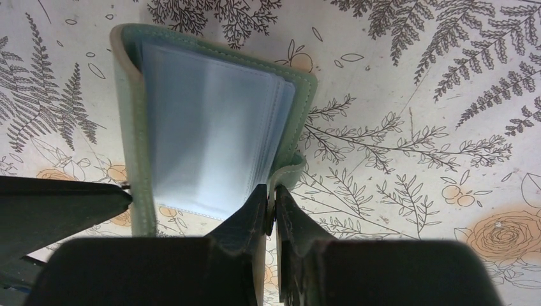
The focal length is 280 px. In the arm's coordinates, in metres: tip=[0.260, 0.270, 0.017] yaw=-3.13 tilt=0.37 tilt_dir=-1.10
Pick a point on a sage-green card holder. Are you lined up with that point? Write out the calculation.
Sage-green card holder: pixel (215, 103)
Going straight down, the gripper lands at: (275, 176)
Gap right in the picture ≈ -0.028 m
Gap up in the picture ≈ 0.045 m
Picture right, in the arm's axes = (cos(yaw), sin(yaw)) = (cos(-3.13), sin(-3.13)) = (-1.000, -0.012)
Picture up, in the arm's axes = (-sin(yaw), cos(yaw)) = (0.012, -1.000)
Move = gap right · picture right + gap up · picture up = -0.028 · (-1.000, -0.012) + 0.045 · (0.012, -1.000) = (0.029, -0.045) m
New position = tip + move = (0.260, 0.270) + (0.029, -0.045) = (0.289, 0.225) m
Length of the move = √(0.029² + (-0.045)²) = 0.054 m
Lined up (within 0.02 m)? 0.054 ≥ 0.02, so no
